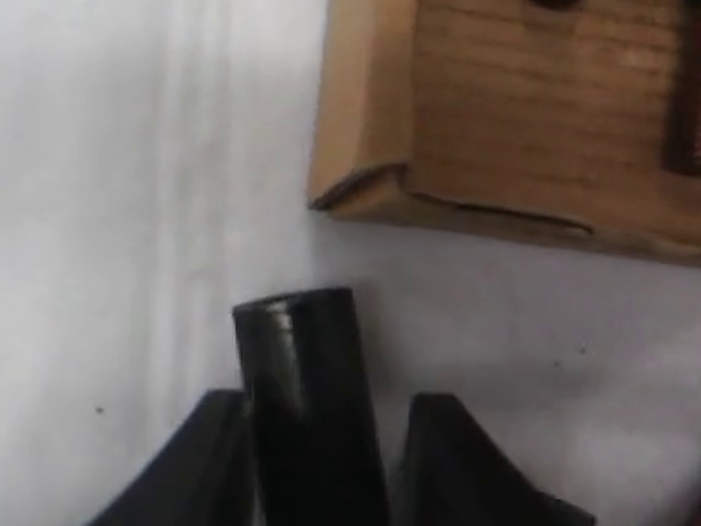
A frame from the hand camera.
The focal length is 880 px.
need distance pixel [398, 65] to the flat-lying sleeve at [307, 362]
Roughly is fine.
43 millimetres.
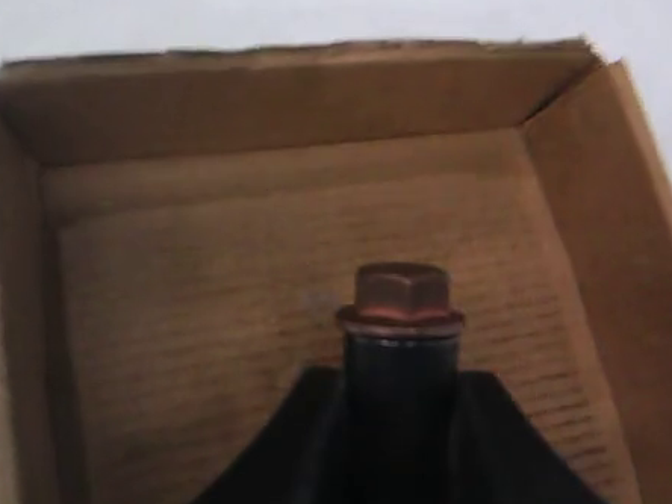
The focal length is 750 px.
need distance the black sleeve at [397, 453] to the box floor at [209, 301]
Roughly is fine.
84 millimetres.
